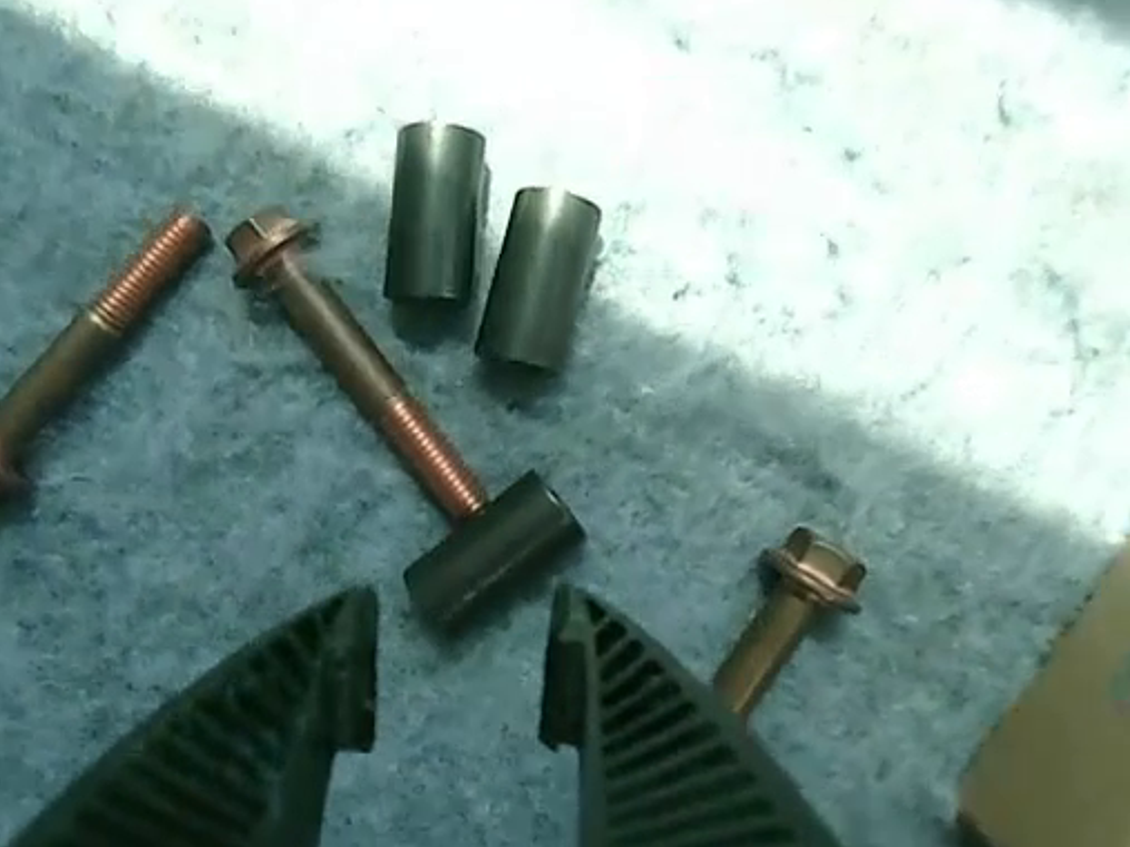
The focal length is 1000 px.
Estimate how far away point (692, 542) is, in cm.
20.5
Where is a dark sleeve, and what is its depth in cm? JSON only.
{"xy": [491, 549], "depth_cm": 19.4}
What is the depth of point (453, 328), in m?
0.21
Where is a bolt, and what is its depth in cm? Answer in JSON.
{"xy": [351, 357], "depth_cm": 20.2}
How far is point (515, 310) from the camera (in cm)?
19.3
